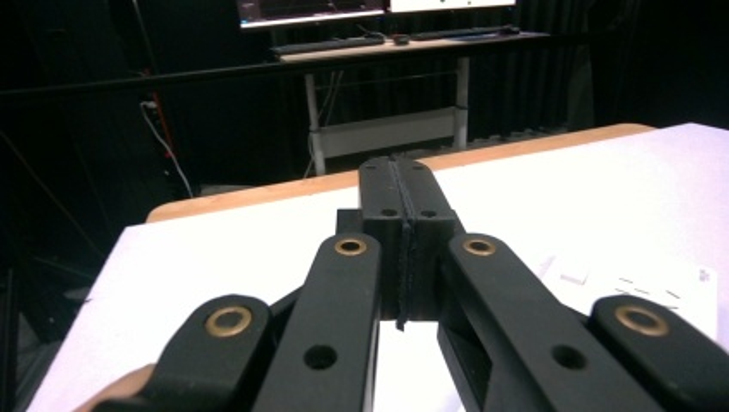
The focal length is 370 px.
The spot at (x=516, y=126) has a depth from the camera of 253 cm.
From the spot at (x=642, y=107) to the spot at (x=516, y=126) it is 132 cm.
The scene depth at the spot at (x=102, y=224) is 140 cm.
From where the picture was taken, the spot at (x=492, y=110) is about 245 cm away.
In this image, the depth of the spot at (x=86, y=136) is roughly 135 cm.
Taking depth into account, the spot at (x=492, y=110) and the spot at (x=86, y=136) are 219 cm apart.
The spot at (x=275, y=157) is more remote from the camera than the spot at (x=73, y=170) by 74 cm.
The straight-line distance between the spot at (x=275, y=157) and the spot at (x=102, y=224) is 90 cm.
